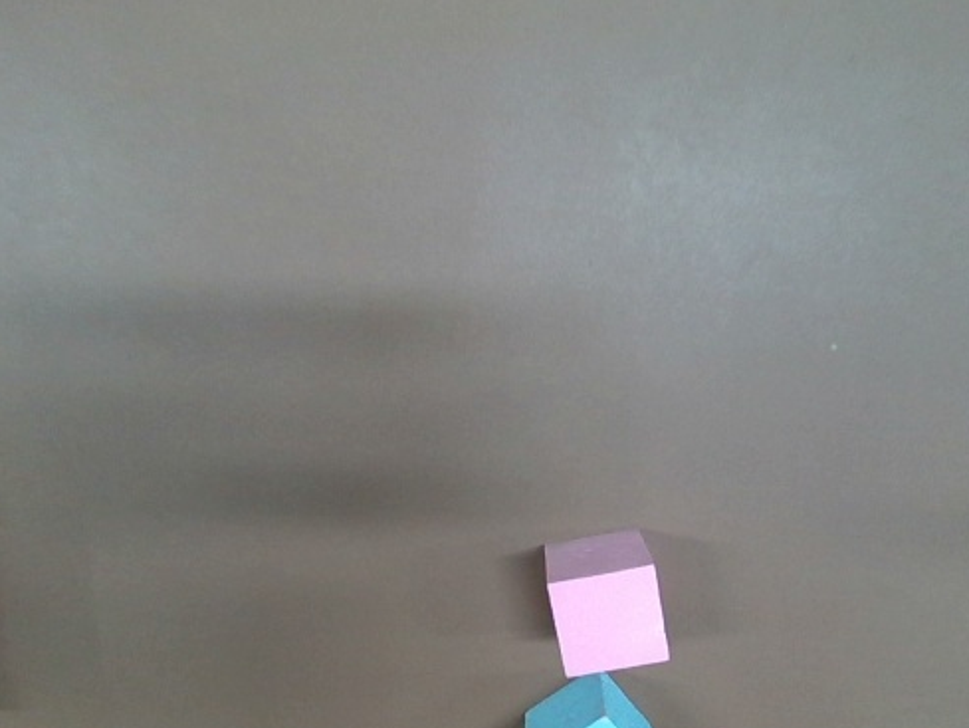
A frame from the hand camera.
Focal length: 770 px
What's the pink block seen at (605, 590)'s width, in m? 0.059
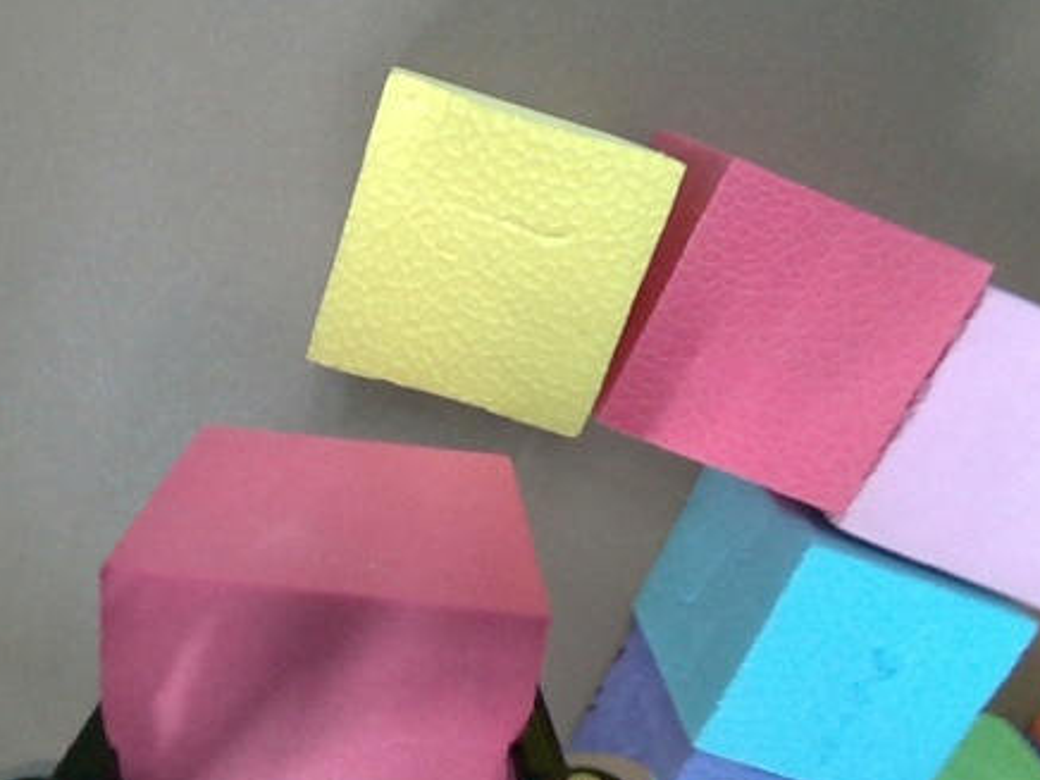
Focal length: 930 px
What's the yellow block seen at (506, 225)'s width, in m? 0.057
